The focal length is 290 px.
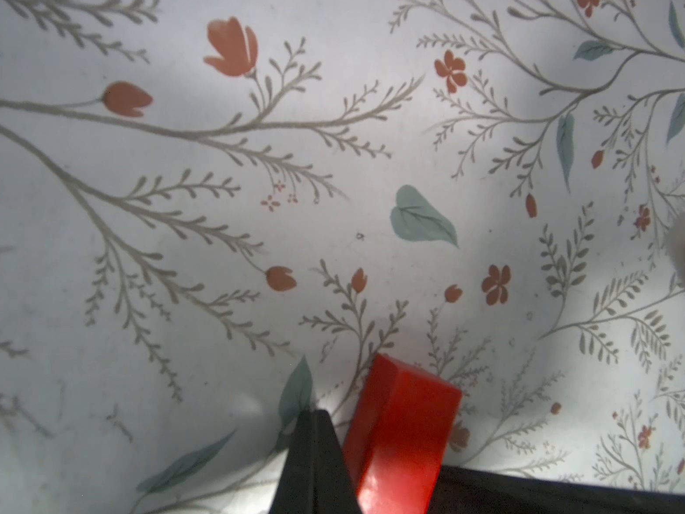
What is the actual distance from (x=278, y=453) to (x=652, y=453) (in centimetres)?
22.3

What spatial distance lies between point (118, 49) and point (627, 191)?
225mm

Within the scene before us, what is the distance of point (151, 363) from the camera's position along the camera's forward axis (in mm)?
76

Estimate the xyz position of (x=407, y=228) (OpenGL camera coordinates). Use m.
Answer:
(0.023, 0.010, -0.110)

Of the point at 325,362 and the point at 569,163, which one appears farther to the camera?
the point at 569,163

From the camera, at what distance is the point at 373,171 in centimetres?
10.4

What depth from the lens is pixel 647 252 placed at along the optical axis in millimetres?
177

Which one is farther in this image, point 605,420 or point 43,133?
point 605,420

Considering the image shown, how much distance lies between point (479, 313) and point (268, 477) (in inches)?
3.82

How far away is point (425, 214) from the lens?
114 mm

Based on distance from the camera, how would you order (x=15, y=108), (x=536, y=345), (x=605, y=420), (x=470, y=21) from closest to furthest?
(x=15, y=108)
(x=470, y=21)
(x=536, y=345)
(x=605, y=420)

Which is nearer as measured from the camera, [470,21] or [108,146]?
[108,146]

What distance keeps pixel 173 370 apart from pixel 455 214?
0.110 meters

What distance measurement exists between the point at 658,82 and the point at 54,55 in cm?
26.3

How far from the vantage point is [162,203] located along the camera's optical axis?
0.076 m

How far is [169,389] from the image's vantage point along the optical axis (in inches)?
3.06

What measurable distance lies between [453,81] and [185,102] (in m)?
0.096

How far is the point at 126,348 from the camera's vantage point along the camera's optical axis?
7.3cm

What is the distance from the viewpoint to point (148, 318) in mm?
75

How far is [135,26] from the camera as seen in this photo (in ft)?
0.236

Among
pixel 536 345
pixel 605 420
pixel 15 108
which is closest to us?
pixel 15 108

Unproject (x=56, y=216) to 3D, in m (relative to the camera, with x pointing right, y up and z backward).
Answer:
(-0.071, 0.009, -0.066)

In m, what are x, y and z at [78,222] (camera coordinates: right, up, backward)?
(-0.067, 0.008, -0.068)
